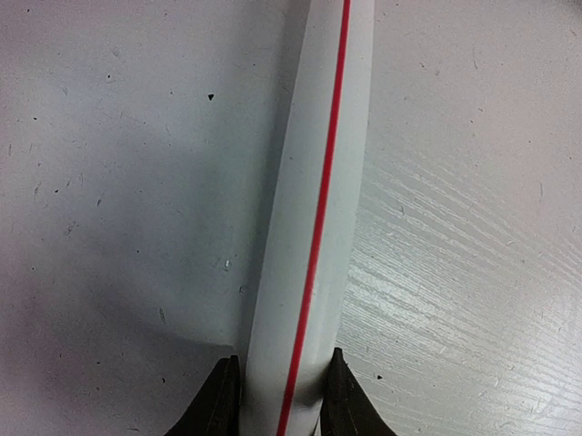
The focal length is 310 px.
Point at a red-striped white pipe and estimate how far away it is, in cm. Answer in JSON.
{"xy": [296, 322], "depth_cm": 9.3}
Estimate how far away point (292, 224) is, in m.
0.100
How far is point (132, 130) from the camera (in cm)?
10.6
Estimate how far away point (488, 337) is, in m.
0.100
